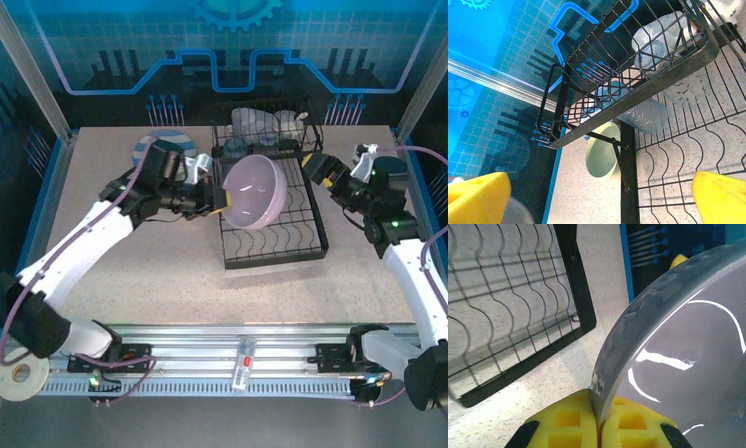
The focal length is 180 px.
**Which would the camera see as farther away: pixel (459,168) or the dish rack at pixel (628,196)?**
pixel (459,168)

**Which would the camera see as farther away: pixel (532,144) or the pale green bowl at pixel (598,158)?**
pixel (532,144)

**Which would the camera see as farther away: pixel (734,92) or pixel (465,32)?**
pixel (465,32)

**Which would the camera see as farther away: pixel (665,172) or pixel (604,66)?**
pixel (604,66)

**Tell me the distance from the viewpoint to pixel (670,114). Give it in inches.**
16

**From pixel (604,66), how far is the pale green bowl at pixel (598,158) (inches)?**
13

**I need the actual distance from the dish rack at pixel (628,196) to pixel (670,114), not the on-screen one. Give it in inches.**
8

